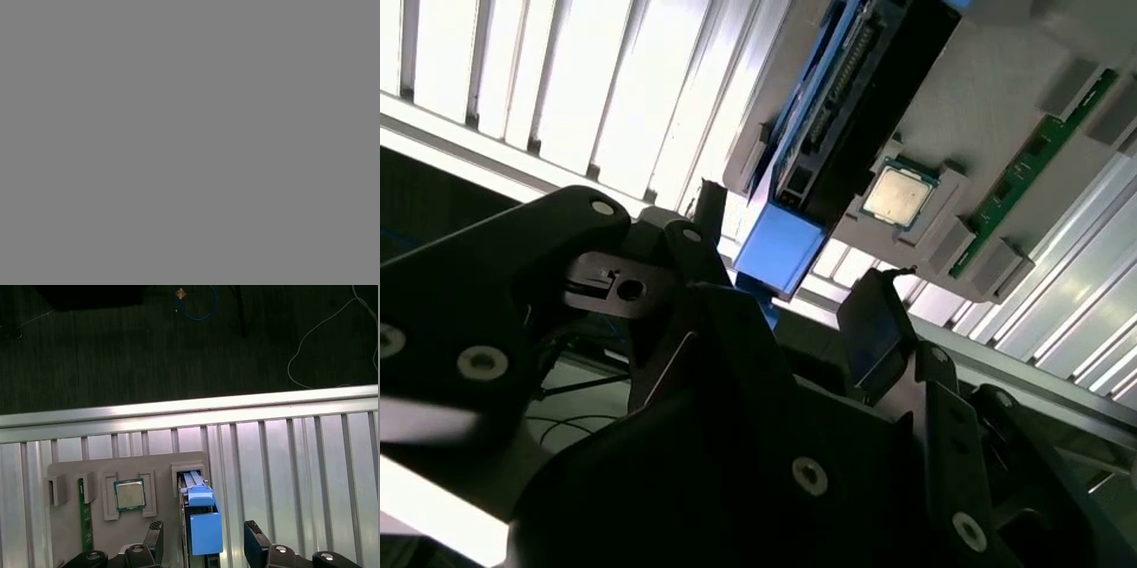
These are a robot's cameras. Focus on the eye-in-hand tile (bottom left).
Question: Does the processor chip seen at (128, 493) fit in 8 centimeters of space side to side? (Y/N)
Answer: Y.

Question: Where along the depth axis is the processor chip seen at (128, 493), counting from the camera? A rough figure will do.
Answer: Depth: 11 inches.

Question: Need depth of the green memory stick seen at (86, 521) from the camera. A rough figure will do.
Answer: About 11 inches.

